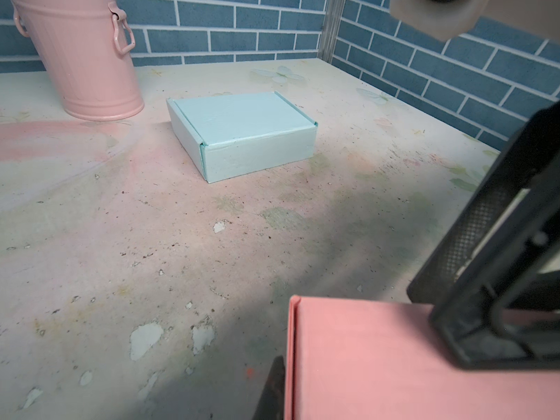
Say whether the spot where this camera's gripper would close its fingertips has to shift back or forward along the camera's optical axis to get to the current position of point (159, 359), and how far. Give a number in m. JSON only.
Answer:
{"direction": "forward", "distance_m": 0.056}

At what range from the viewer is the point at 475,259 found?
6.0 centimetres

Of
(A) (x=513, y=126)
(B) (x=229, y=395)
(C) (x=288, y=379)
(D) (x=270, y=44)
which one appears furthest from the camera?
(D) (x=270, y=44)

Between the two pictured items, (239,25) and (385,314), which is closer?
(385,314)

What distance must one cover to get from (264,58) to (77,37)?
0.47 m

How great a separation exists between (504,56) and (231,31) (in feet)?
1.85

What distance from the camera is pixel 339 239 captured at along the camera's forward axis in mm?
234

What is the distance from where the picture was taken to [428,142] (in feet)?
1.41

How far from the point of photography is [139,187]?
0.25m

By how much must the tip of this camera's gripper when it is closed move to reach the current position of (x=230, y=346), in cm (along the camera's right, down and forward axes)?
(-3.7, 2.8, 6.5)

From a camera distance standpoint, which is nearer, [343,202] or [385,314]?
[385,314]

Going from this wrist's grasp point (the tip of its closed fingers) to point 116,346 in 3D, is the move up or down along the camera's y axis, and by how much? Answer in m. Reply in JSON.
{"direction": "down", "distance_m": 0.022}

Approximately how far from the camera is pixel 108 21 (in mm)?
286

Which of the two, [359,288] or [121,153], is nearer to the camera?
[359,288]

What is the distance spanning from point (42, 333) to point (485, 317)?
22.6cm

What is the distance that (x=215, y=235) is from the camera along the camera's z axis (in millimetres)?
219

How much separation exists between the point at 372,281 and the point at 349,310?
15.1 cm

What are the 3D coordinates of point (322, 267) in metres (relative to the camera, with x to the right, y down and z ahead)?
(0.039, 0.050, 0.207)

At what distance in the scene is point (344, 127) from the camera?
419 mm

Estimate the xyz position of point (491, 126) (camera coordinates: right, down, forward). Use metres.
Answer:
(0.459, -0.167, 0.499)

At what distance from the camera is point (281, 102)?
343mm

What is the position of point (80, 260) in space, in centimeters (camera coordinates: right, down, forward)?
(-15.2, 3.7, 18.7)

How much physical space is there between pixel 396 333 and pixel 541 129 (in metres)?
0.09

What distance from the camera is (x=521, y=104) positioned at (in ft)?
1.49

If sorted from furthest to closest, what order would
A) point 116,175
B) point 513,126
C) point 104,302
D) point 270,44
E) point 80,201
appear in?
1. point 270,44
2. point 513,126
3. point 116,175
4. point 80,201
5. point 104,302

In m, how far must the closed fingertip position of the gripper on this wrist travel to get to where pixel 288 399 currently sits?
0.04

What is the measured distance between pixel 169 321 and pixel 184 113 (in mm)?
214
